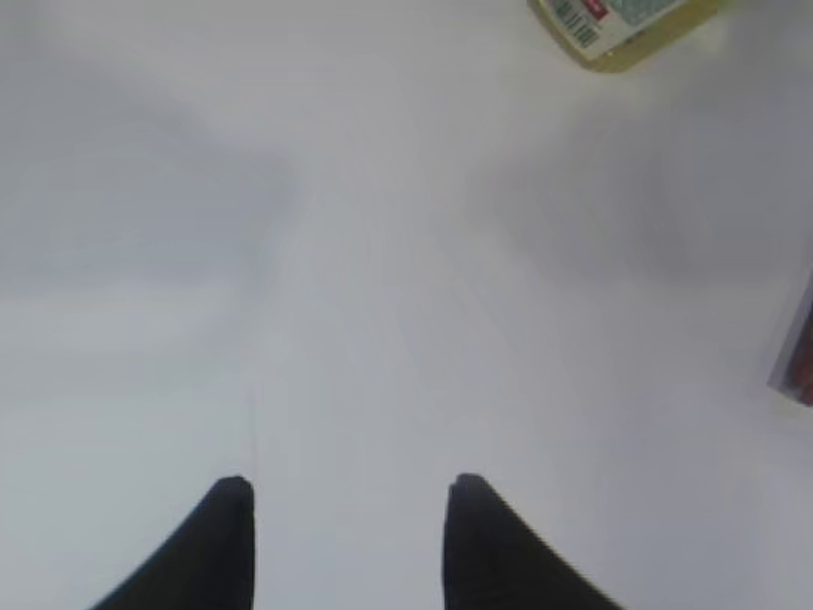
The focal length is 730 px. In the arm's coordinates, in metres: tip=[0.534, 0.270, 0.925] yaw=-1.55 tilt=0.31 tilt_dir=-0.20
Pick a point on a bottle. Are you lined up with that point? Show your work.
Bottle: at (609, 36)
Where the gripper would land: (316, 394)
Gap right in the picture ≈ 0.090 m
Gap up in the picture ≈ 0.117 m
Picture right, in the arm's axes = (cos(yaw), sin(yaw)) = (cos(-1.55), sin(-1.55)) = (0.021, -1.000)
Picture up, in the arm's axes = (-sin(yaw), cos(yaw)) = (1.000, 0.021)
Move = gap right × picture right + gap up × picture up = 0.090 × (0.021, -1.000) + 0.117 × (1.000, 0.021) = (0.119, -0.088) m
New position = tip + move = (0.534, 0.270) + (0.119, -0.088) = (0.653, 0.182) m
Distance to move = √(0.119² + (-0.088)²) = 0.148 m
Lined up (within 0.02 m)? 0.148 ≥ 0.02, so no
